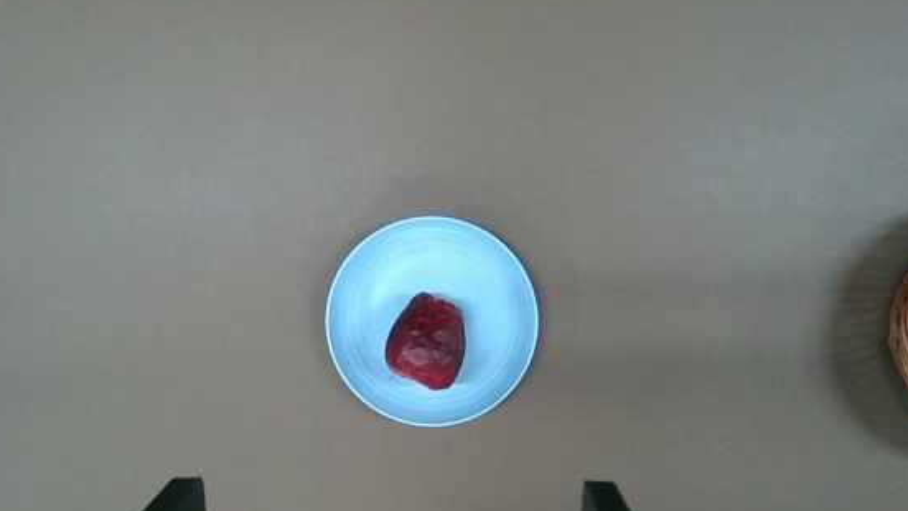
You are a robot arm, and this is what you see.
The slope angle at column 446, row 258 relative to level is 4°.
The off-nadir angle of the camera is 3°.
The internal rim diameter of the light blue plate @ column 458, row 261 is 18.1 centimeters.
